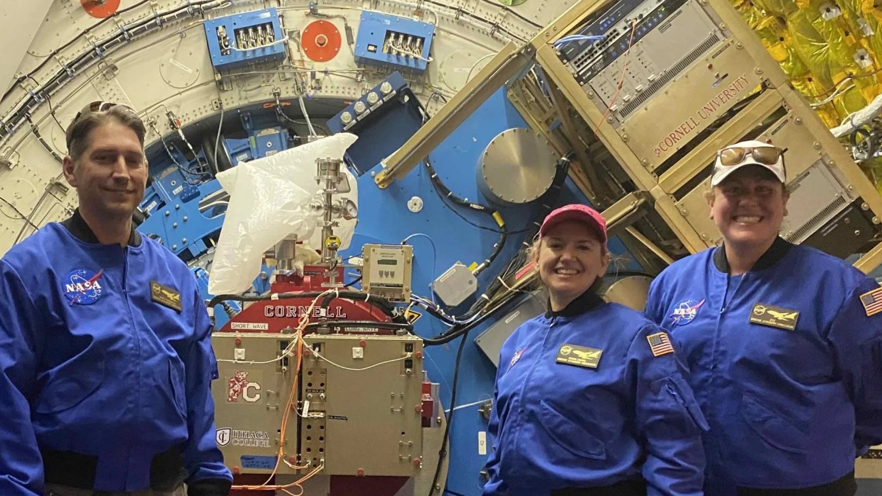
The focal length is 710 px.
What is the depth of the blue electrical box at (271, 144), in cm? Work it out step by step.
Opposite edges: (250, 147), (288, 135)
Real size ≈ 27.4 cm
Size in pixels = sqrt((288 - 250)^2 + (147 - 135)^2) = 40 px
Depth = focal length * real size / size in pixels = 710 * 27.4 / 40 = 486.4 cm
